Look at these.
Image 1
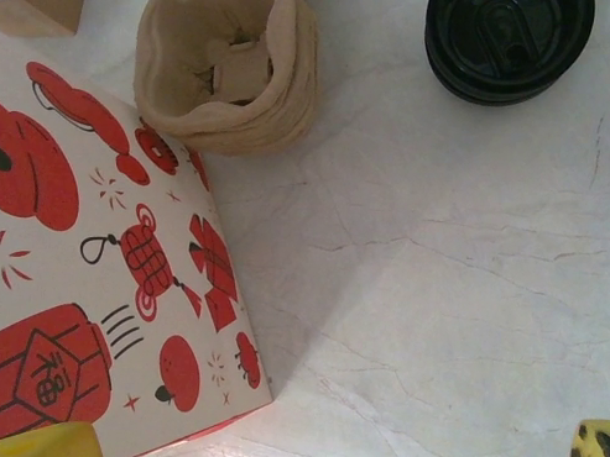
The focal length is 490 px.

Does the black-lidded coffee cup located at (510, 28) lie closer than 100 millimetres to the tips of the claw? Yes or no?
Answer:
no
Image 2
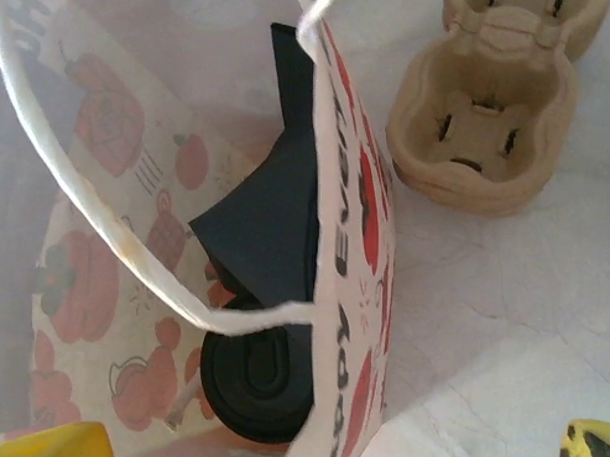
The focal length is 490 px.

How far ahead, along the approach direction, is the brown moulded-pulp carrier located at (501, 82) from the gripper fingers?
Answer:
273 millimetres
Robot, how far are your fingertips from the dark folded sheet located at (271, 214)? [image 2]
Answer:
137 millimetres
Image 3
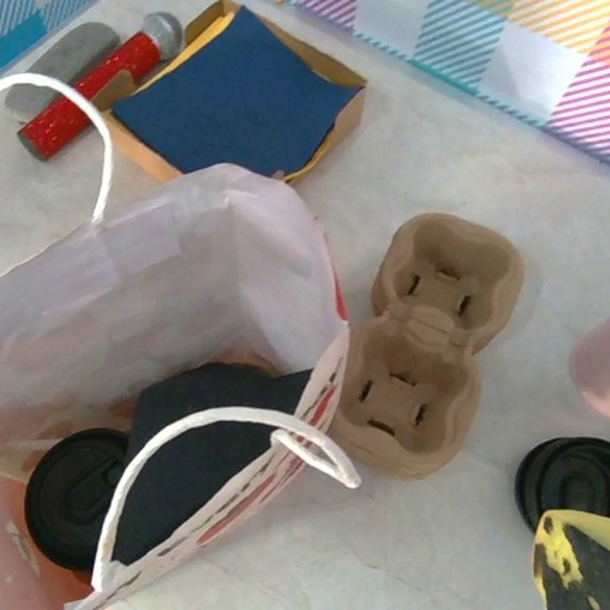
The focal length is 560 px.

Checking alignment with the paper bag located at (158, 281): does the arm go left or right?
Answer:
left
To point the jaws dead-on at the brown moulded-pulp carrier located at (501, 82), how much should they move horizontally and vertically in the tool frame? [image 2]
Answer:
right by 113 millimetres, up by 39 millimetres
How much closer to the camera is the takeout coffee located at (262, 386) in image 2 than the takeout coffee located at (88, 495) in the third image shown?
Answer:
79 millimetres
